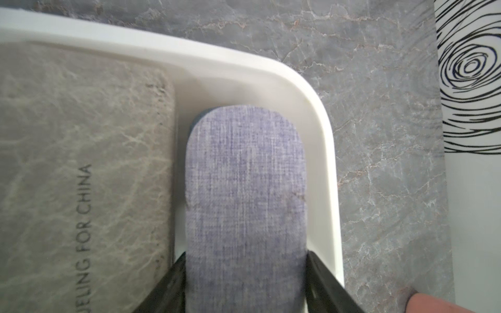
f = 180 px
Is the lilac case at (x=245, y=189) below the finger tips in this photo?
No.
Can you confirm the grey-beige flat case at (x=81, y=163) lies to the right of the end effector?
no
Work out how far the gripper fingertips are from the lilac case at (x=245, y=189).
The lilac case at (x=245, y=189) is 4.1 cm away.
